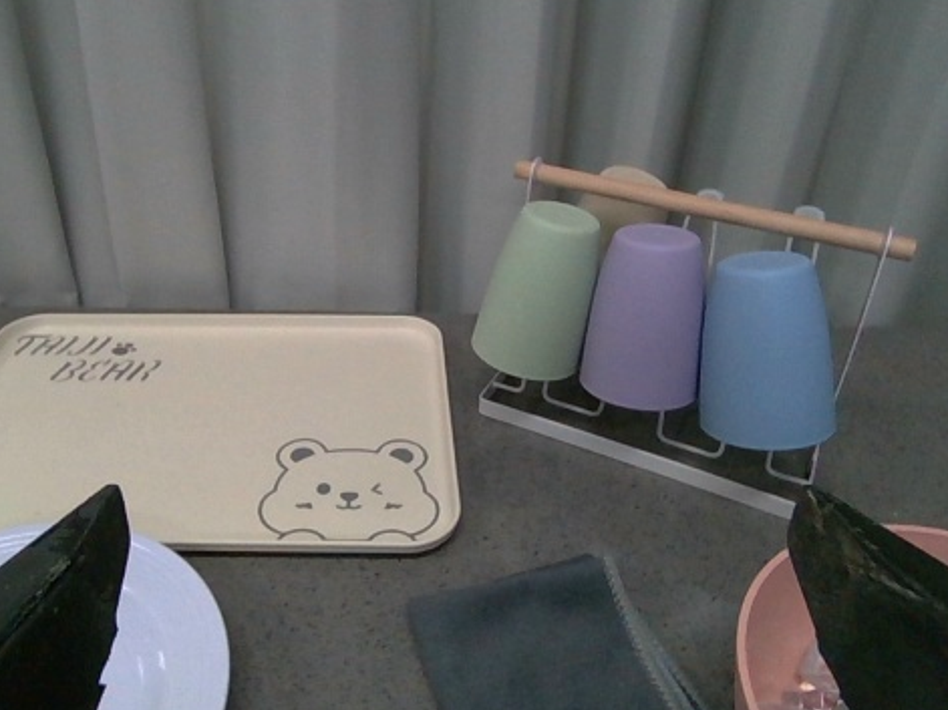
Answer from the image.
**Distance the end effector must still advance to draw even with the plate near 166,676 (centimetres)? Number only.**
17.5

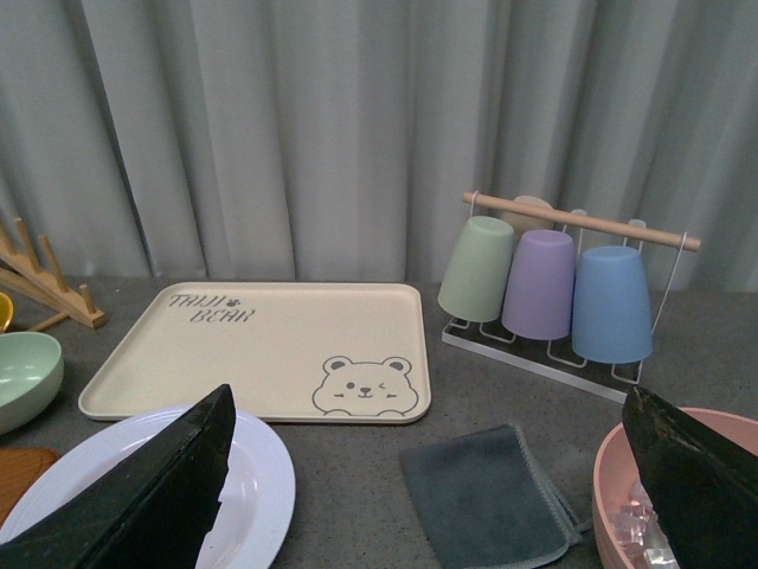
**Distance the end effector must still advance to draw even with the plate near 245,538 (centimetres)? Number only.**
14.1

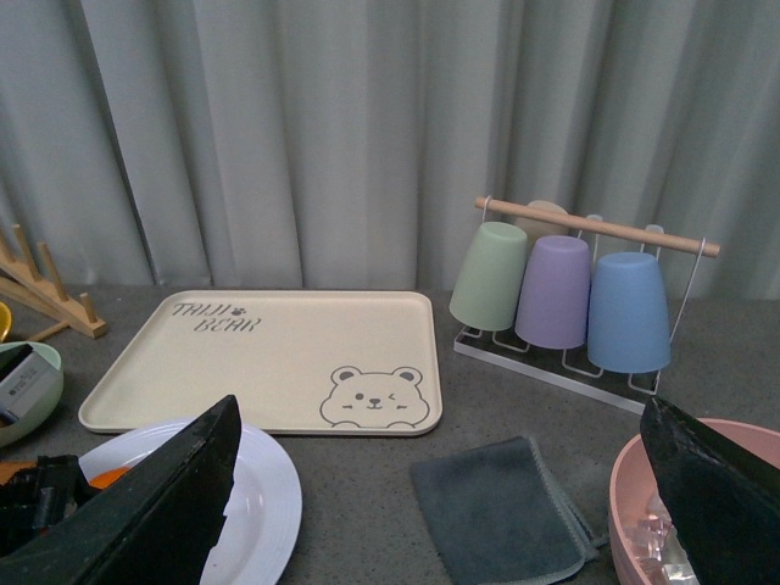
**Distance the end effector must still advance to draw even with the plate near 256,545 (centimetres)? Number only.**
14.7

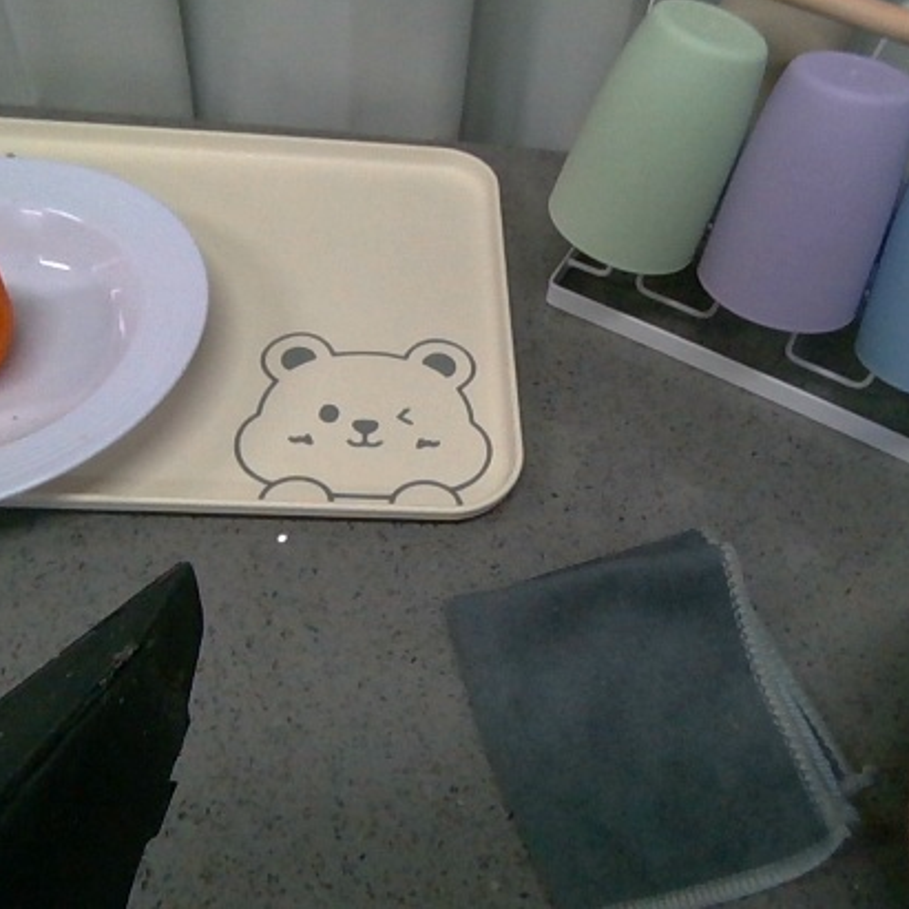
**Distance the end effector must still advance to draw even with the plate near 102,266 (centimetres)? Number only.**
34.5

